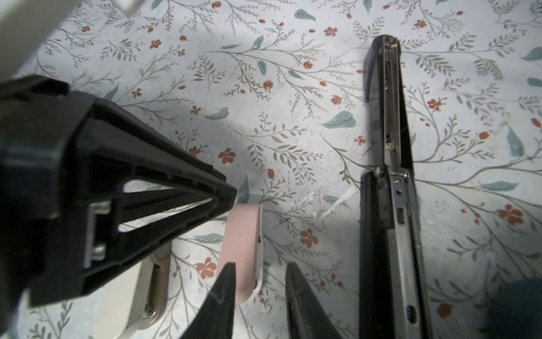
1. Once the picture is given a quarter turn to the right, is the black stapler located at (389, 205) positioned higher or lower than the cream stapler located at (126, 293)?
lower
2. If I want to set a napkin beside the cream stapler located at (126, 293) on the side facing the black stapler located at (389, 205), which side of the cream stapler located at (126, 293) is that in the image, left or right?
right
